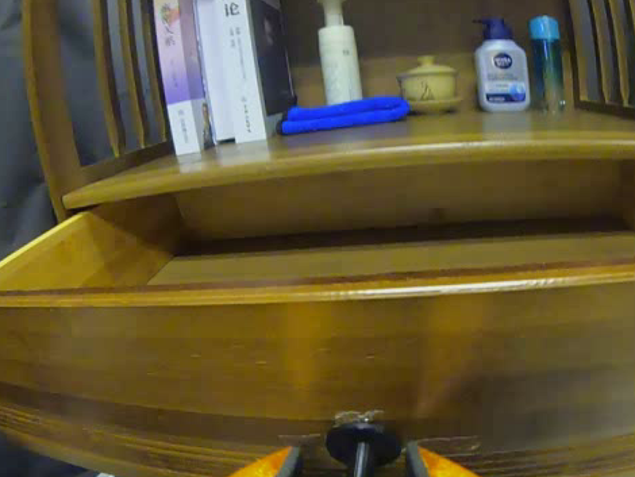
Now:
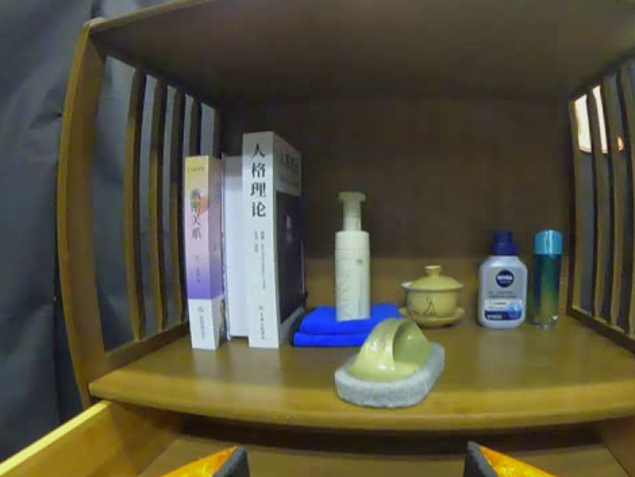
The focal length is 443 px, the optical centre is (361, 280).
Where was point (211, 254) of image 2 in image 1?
[187, 60]
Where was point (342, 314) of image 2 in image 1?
[333, 101]
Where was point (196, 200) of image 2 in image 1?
[167, 14]
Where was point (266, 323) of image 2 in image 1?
[251, 115]
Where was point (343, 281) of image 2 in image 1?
[331, 73]
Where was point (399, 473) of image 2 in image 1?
[412, 259]
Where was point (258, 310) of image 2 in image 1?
[241, 102]
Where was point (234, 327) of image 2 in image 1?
[219, 130]
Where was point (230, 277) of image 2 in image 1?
[210, 82]
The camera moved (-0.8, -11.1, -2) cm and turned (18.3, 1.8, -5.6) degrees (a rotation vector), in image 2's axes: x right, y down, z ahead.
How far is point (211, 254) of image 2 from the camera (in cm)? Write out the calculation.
In image 1: (187, 60)
Lens distortion: too large to triangulate
Depth by eye ≈ 45.4 cm
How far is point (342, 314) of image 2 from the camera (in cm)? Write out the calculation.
In image 1: (333, 101)
Lens distortion: too large to triangulate
Depth by eye ≈ 53.7 cm
